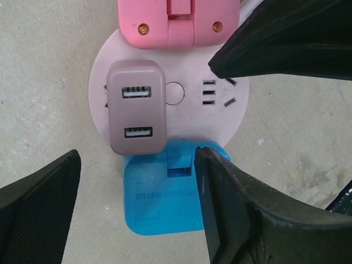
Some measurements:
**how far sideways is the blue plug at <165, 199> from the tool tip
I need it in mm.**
Right by 12 mm

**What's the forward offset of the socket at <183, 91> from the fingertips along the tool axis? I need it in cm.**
4 cm

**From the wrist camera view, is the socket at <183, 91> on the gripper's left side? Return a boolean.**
False

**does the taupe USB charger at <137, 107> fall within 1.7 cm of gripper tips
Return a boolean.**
False

